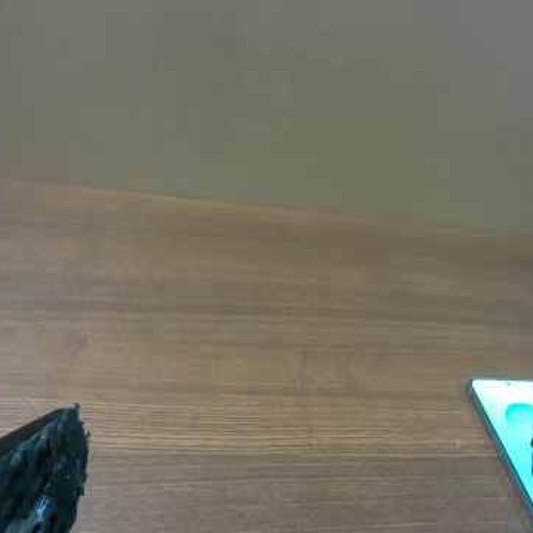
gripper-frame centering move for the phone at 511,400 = Right 15.1 cm, down 18.6 cm.
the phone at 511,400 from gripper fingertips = 32.5 cm.
